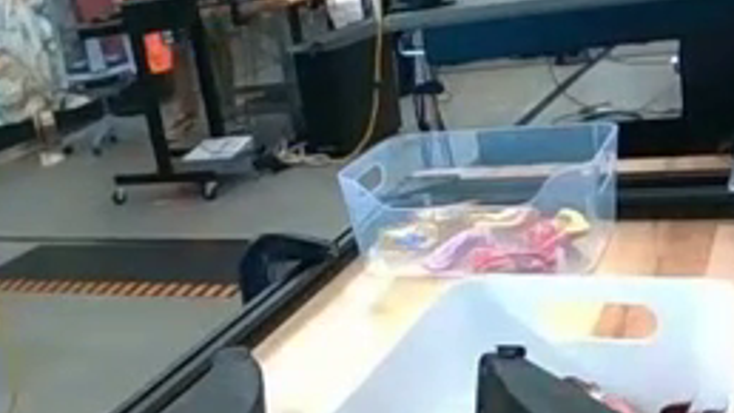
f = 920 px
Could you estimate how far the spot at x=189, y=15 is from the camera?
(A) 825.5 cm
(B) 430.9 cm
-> (B)
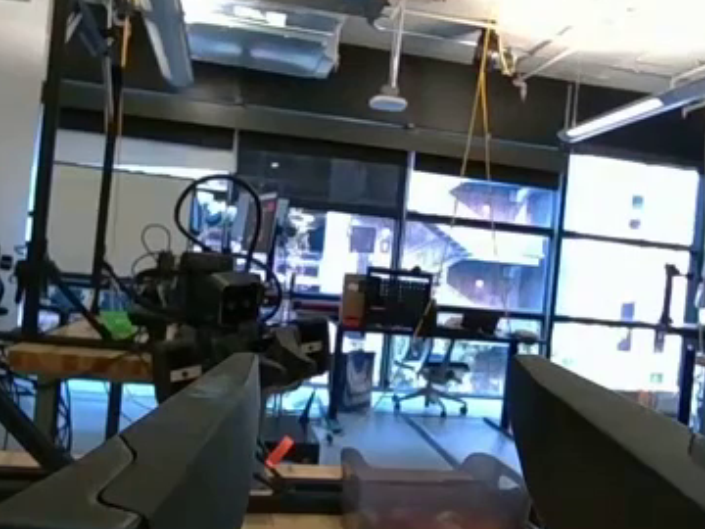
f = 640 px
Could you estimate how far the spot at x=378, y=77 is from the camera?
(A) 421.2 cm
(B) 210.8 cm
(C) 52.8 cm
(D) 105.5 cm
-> (A)
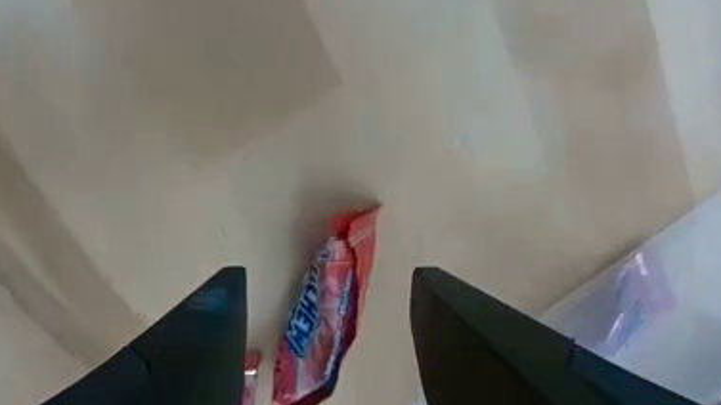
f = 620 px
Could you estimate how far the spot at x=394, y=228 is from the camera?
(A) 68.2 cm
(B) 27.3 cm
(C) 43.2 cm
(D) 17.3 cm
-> (D)
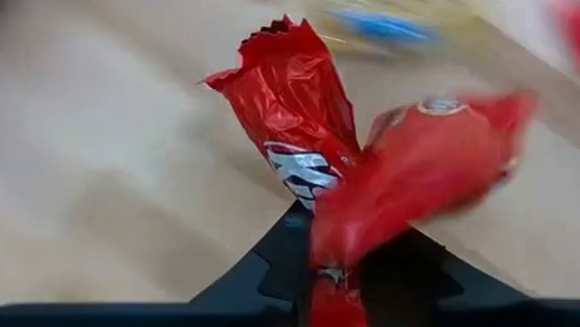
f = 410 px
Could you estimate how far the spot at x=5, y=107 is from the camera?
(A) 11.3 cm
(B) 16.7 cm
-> (B)
